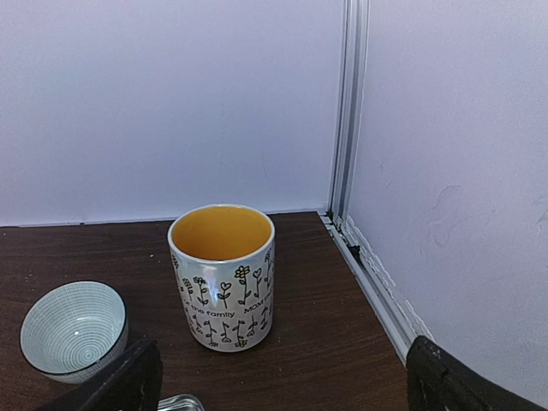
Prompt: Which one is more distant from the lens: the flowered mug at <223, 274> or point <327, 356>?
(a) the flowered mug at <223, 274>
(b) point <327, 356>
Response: b

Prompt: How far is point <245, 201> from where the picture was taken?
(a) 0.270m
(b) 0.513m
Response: b

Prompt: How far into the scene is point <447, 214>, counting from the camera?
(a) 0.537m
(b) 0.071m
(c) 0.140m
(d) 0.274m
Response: d

